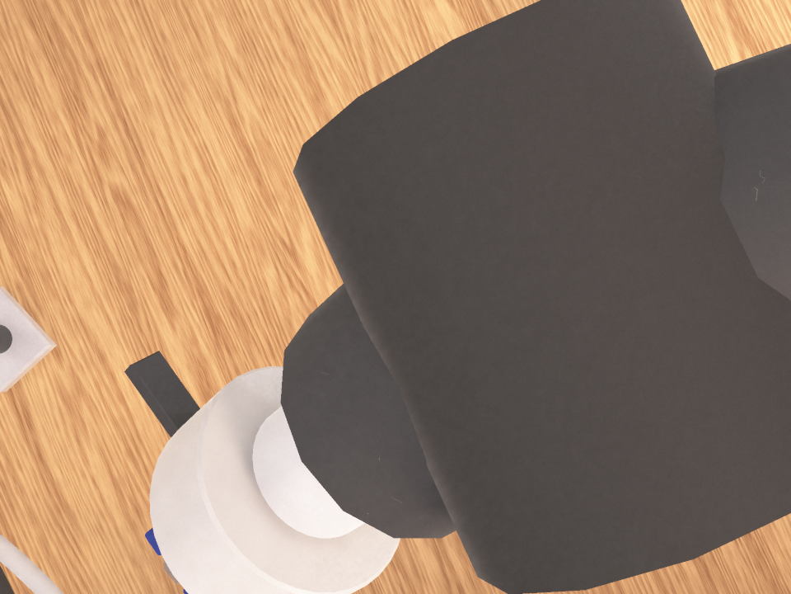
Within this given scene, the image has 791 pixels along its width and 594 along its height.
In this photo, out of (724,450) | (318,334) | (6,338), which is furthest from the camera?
(6,338)

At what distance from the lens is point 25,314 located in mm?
669

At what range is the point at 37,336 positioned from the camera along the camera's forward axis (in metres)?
0.662

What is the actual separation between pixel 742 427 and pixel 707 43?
604 millimetres

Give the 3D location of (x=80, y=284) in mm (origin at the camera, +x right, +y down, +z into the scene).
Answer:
(-243, -10, 679)

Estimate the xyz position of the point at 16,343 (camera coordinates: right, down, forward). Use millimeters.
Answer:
(-285, 35, 662)

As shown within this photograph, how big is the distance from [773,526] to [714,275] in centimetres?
59.0

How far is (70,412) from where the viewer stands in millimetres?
674

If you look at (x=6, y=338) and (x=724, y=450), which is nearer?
(x=724, y=450)

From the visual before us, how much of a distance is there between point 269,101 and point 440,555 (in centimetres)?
37.3

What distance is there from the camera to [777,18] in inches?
27.11

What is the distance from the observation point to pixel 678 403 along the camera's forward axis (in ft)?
0.511

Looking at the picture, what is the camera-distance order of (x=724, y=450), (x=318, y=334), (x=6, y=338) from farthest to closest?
(x=6, y=338), (x=318, y=334), (x=724, y=450)

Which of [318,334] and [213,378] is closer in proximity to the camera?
[318,334]

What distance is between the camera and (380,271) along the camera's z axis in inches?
6.98

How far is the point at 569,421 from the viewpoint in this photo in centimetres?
16.0

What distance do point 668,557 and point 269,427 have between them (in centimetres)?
13.4

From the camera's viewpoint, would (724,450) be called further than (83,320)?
No

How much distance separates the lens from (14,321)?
26.07 inches

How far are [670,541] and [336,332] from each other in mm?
92

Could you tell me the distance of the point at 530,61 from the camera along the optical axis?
6.23 inches

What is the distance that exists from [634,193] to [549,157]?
16 mm

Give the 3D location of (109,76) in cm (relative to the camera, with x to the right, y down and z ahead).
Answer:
(-22.2, -17.1, 68.5)
